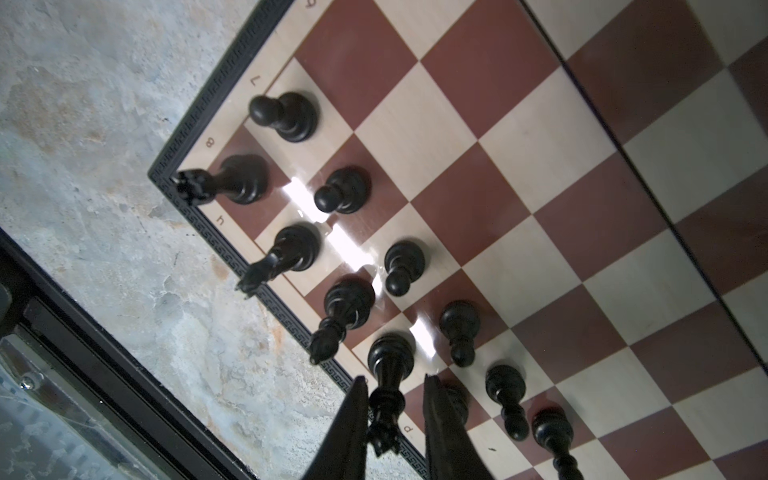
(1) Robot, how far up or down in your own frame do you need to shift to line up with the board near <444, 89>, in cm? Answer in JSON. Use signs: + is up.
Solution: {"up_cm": 8.8}
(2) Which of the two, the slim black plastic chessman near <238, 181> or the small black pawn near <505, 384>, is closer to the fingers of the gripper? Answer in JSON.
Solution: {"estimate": "small black pawn"}
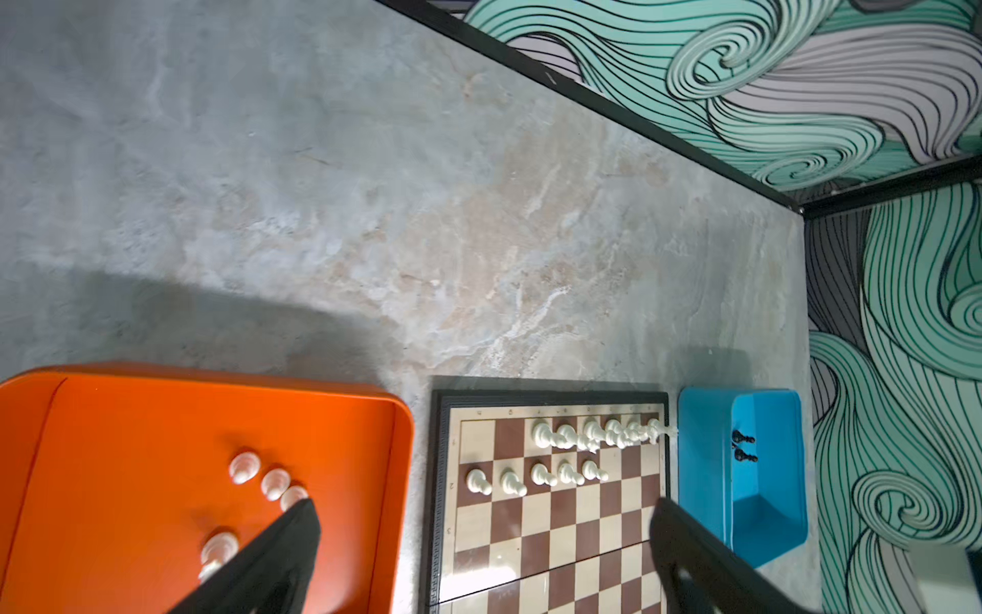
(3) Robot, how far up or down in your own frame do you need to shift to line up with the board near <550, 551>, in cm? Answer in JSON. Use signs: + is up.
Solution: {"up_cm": -22.8}
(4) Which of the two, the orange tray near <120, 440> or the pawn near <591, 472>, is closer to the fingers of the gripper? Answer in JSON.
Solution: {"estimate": "orange tray"}
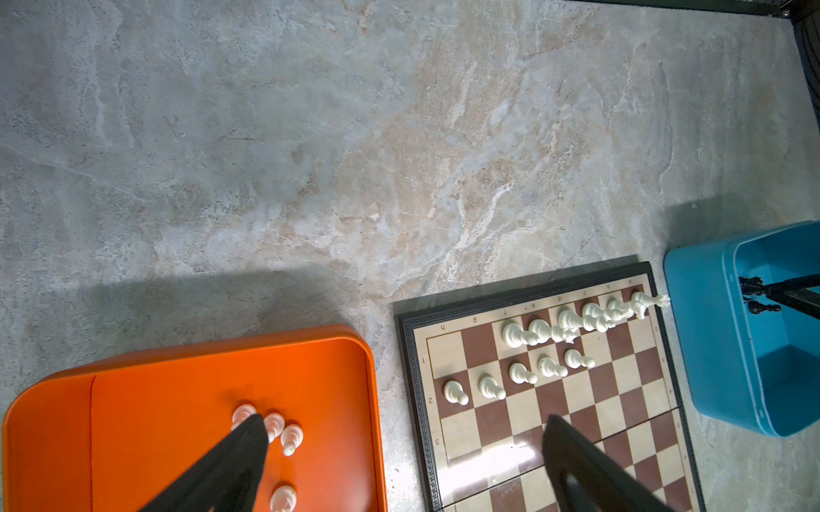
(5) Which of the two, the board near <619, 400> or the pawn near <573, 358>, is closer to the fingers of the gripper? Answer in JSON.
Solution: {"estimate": "pawn"}
